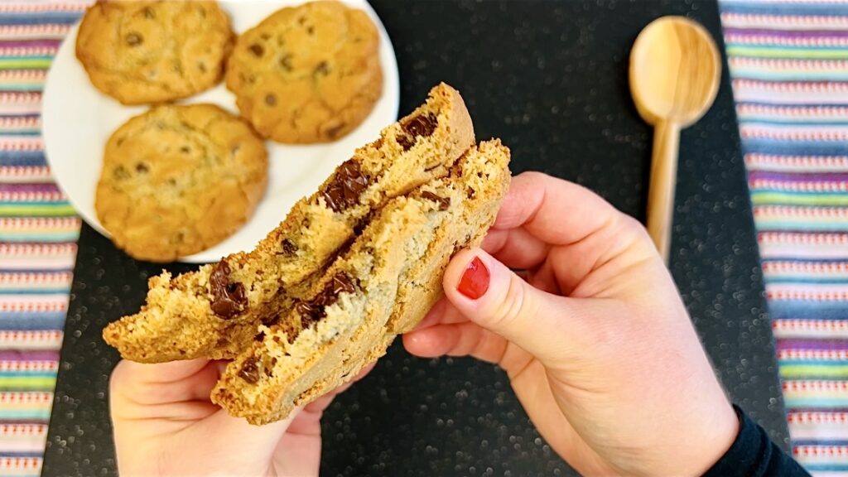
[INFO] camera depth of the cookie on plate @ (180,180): 0.530 m
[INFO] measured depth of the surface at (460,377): 0.538 m
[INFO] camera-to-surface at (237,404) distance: 0.341 m
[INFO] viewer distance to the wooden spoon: 0.555 m
